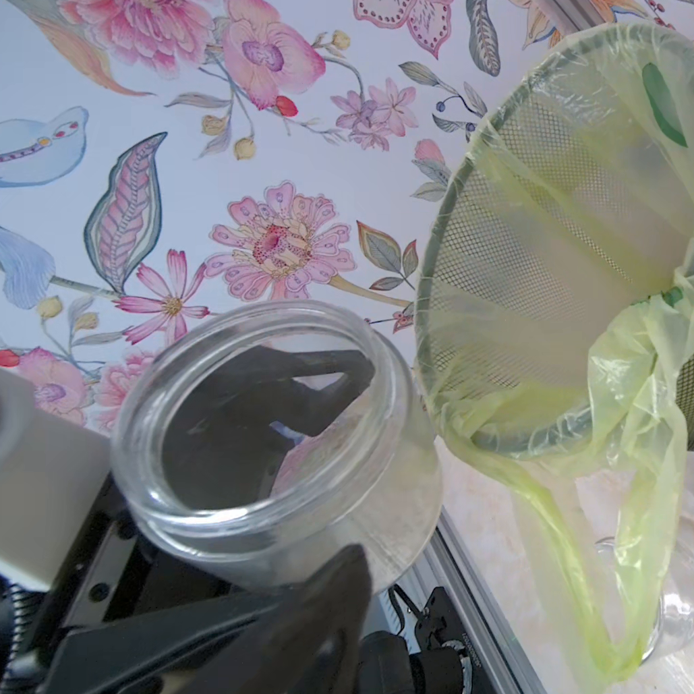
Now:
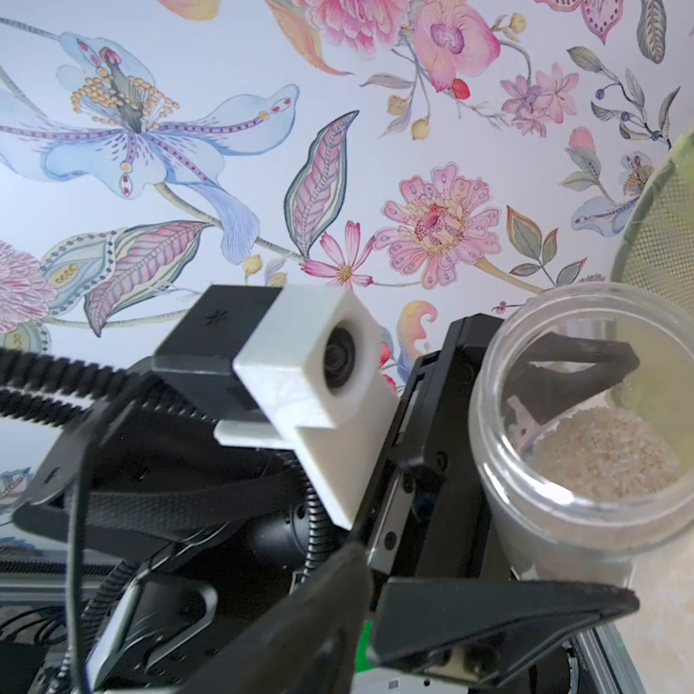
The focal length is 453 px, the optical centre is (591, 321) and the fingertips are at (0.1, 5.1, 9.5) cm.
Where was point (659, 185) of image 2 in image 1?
[460, 181]
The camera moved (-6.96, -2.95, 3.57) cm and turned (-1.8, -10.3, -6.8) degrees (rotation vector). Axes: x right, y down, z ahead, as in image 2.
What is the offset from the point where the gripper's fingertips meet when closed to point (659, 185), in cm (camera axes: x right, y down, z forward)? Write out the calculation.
In image 1: (460, 181)
Lens distortion: small
Without the rotation = (460, 181) rotated by (1.8, 10.3, 6.8) degrees = (561, 160)
Parallax in x = 561 − 659 = -98 px
Pixels from centre = 561 − 591 = -30 px
Depth = (focal length × move right − pixels from centre × move ahead) ÷ parallax = (453 × (-6.96) − (-30) × 3.57) ÷ (-98) = (-3152.88 − (-107.1)) ÷ (-98) = -3045.78 ÷ (-98) = 31.1 cm
Right of the camera ≈ 4.6 cm
Down from the camera ≈ -8.6 cm
From the fingertips = (right, down, depth) − fingertips = (4.6, -8.6, 31.1) − (0.1, 5.1, 9.5) = (4.5, -13.7, 21.6) cm
Between the fingers? no
